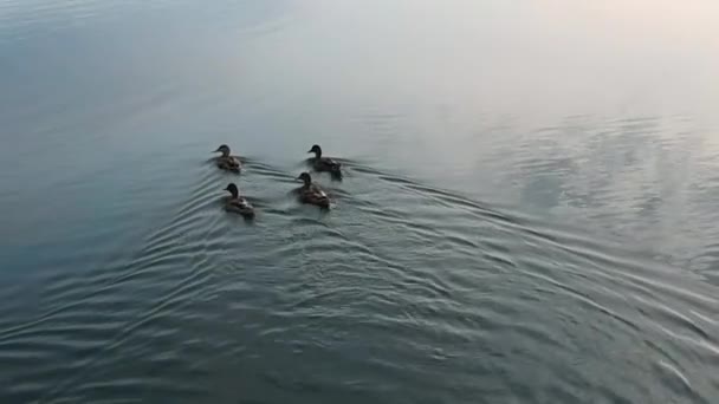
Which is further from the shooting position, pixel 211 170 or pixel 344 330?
pixel 211 170

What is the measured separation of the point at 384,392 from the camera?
8633mm

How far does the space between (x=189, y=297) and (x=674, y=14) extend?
20025 millimetres

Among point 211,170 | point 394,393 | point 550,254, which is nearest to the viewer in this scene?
point 394,393

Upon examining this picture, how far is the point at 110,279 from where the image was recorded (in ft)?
37.1

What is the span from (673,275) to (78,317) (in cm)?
805

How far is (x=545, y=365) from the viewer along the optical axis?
883 centimetres

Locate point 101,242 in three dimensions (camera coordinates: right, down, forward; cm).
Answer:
(-418, 66, 1248)

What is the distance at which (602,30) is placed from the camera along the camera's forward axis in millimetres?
23578

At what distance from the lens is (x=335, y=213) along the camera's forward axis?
12.6 meters

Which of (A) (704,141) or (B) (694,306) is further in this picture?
(A) (704,141)

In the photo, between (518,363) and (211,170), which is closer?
(518,363)

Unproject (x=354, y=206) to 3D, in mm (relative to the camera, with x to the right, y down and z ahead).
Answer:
(-88, 68, 12734)

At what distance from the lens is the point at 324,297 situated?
33.6ft

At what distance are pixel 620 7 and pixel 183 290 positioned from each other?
20578 millimetres

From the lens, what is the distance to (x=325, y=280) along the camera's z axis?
1057cm

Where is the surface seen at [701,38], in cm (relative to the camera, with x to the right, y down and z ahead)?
(976, -467, 2202)

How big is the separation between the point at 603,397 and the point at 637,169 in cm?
667

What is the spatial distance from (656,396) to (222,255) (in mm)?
6319

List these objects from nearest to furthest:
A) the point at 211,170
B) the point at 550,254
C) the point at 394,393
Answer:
the point at 394,393, the point at 550,254, the point at 211,170

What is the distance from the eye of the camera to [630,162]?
1428 centimetres

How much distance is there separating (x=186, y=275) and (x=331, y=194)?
319 centimetres

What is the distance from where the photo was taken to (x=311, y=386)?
8742 millimetres
